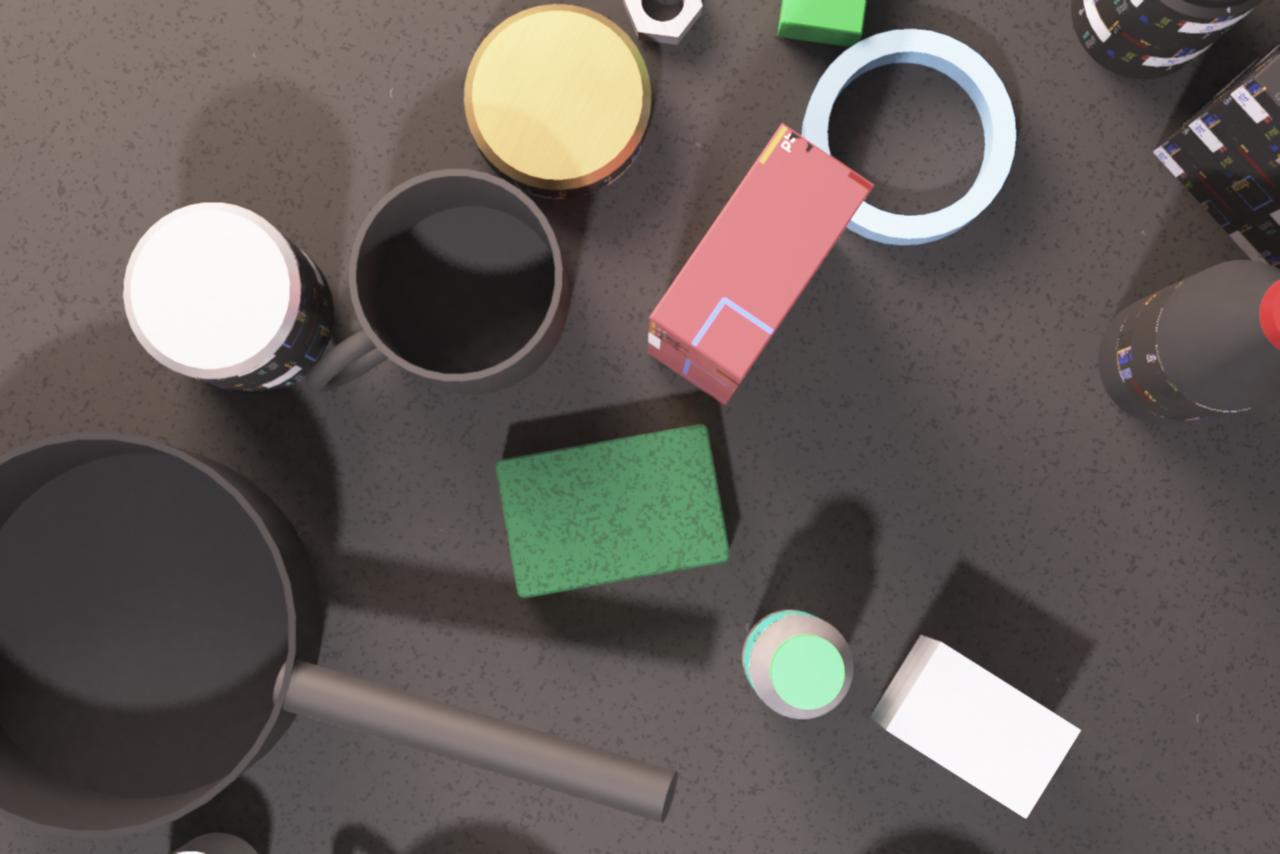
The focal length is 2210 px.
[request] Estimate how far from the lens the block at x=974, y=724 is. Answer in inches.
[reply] 37.4 inches
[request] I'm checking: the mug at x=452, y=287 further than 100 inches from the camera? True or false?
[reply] False
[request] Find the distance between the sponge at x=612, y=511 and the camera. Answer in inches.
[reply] 39.0 inches
